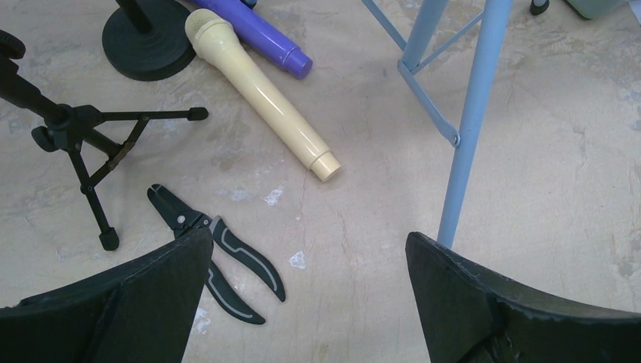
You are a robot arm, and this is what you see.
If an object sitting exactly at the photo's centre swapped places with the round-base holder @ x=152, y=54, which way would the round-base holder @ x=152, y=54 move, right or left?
right
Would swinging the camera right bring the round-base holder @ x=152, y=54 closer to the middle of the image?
no
